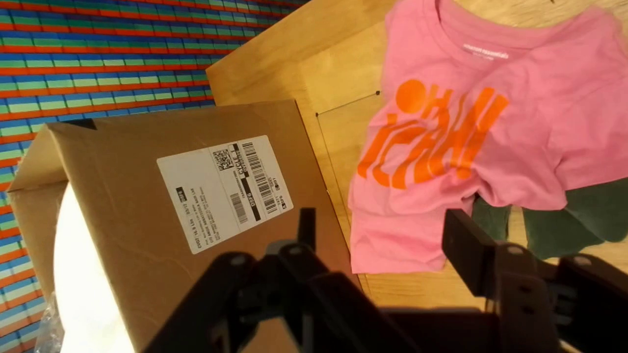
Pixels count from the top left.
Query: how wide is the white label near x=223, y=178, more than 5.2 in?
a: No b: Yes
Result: a
